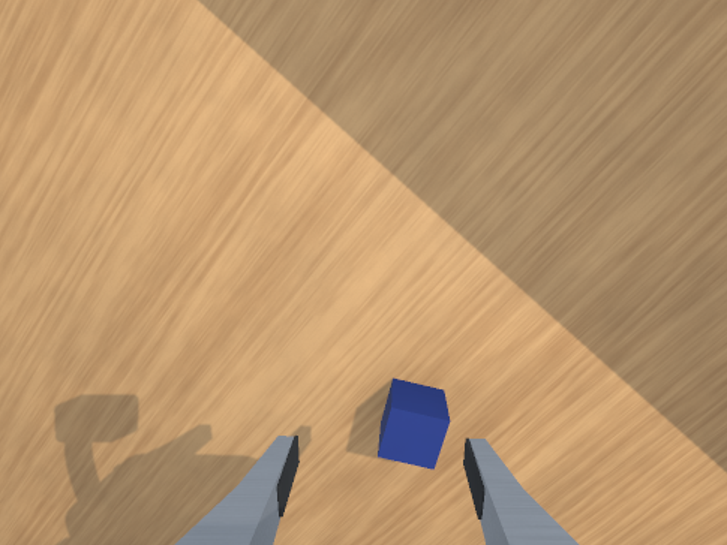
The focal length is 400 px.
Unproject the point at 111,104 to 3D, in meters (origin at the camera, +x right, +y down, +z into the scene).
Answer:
(-0.149, -0.100, 0.255)

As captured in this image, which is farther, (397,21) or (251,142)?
(251,142)

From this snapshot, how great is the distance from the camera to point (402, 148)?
0.798 ft

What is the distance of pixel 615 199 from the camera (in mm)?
237

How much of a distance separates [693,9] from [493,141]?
4.73 inches

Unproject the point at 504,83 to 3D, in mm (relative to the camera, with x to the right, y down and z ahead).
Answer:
(81, -107, 229)

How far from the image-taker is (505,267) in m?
0.253

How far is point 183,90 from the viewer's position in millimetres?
249

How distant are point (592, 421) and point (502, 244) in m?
0.148

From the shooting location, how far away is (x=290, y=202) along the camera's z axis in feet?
0.845

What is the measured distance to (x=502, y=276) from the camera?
0.834 feet

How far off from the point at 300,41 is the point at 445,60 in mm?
83

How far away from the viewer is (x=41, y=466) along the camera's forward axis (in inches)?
12.87

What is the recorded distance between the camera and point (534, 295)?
255 millimetres

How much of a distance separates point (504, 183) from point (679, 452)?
239 millimetres

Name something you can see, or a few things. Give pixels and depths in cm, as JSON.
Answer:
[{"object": "block", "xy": [414, 424], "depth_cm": 24.3}]
